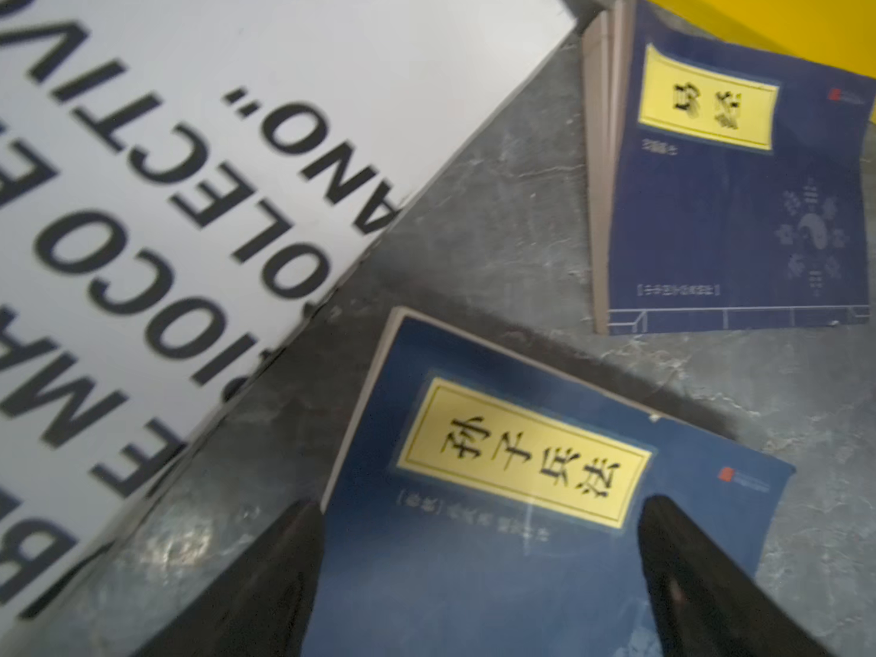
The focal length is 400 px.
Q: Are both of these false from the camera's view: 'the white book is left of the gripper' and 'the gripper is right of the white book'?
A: no
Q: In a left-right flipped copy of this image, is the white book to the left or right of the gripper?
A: right
